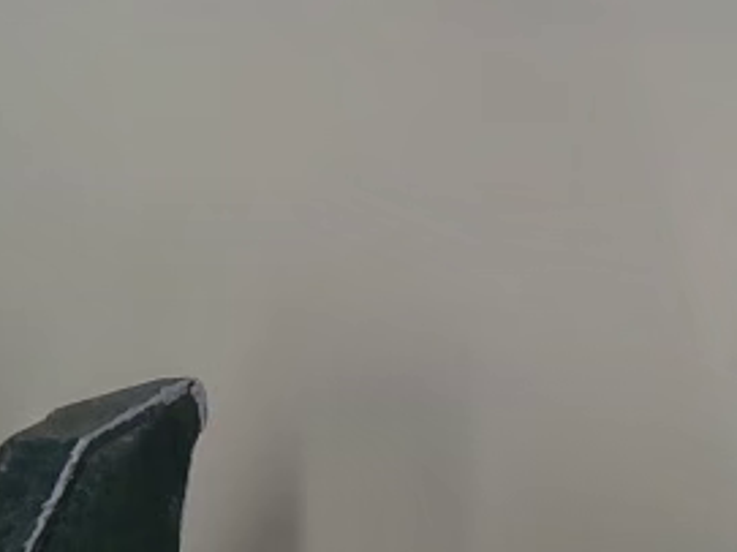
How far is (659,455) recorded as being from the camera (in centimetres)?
15.1

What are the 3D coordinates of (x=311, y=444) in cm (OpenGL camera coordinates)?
(-0.7, -2.2, -14.1)

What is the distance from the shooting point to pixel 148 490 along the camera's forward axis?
0.285ft

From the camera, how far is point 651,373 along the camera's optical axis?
0.536 ft

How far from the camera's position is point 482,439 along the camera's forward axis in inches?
5.80

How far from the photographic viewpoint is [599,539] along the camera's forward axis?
0.139 metres

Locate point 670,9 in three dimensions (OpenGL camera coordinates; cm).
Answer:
(7.7, 6.7, -26.9)

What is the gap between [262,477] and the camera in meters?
0.136

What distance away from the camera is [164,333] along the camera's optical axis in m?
0.149

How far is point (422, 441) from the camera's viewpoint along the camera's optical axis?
14.5 cm

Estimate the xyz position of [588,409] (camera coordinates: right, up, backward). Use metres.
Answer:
(0.033, -0.020, -0.155)

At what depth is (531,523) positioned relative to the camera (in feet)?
0.456
